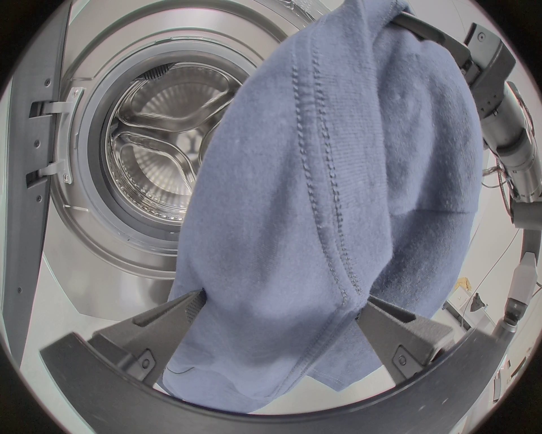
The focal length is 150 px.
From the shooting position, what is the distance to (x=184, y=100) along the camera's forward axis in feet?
1.04

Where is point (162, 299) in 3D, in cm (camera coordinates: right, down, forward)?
(-24.3, 18.8, 25.6)

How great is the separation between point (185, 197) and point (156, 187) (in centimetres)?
10.5

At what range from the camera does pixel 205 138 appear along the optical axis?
1.294 feet

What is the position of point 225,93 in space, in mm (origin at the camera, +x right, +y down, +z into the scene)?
(-142, -385, 366)

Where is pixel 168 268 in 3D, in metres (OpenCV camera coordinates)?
(-0.192, 0.099, 0.234)

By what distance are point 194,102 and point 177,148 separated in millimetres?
148

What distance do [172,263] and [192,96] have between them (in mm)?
445

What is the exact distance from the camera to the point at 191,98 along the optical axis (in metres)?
0.32

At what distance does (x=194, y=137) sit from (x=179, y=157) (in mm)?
76

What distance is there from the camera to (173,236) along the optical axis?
0.24 metres

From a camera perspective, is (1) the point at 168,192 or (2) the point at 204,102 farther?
(1) the point at 168,192

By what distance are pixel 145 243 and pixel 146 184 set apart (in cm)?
28.1

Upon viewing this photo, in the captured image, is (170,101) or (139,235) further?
(170,101)

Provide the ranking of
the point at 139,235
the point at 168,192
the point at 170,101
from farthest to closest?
the point at 168,192
the point at 170,101
the point at 139,235

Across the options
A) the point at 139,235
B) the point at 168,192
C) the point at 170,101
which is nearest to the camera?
the point at 139,235

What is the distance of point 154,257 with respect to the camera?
0.21 meters

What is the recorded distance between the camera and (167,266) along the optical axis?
0.23 m

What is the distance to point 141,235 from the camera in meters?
0.19

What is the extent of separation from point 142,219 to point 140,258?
0.07m

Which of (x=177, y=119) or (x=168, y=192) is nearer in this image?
(x=177, y=119)

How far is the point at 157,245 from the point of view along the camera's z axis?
206 millimetres

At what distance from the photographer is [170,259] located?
0.746 ft
